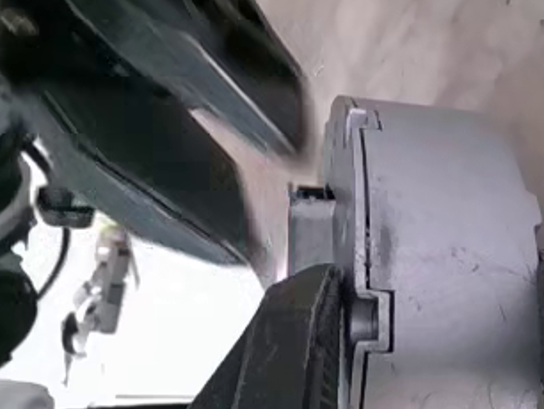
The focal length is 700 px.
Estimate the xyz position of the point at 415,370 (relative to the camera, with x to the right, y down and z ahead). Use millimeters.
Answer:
(18, 21, 88)

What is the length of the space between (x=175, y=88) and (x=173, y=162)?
0.045 feet

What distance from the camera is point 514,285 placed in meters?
0.091

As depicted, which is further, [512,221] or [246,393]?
[512,221]

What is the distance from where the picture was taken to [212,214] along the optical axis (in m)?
0.112

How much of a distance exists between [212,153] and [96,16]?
0.095 ft

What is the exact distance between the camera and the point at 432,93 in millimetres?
185

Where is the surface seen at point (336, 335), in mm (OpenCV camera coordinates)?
(8, 16, 89)

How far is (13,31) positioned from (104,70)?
19mm

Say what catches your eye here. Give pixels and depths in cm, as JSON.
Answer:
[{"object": "motor housing", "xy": [434, 377], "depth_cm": 8.8}]

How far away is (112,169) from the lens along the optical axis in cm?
12.0

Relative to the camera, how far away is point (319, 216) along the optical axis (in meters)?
0.118

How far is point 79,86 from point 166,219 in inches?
1.32

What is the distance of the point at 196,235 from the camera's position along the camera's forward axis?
109 mm

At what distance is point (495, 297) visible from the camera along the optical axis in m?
0.091

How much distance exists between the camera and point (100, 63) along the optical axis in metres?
0.133
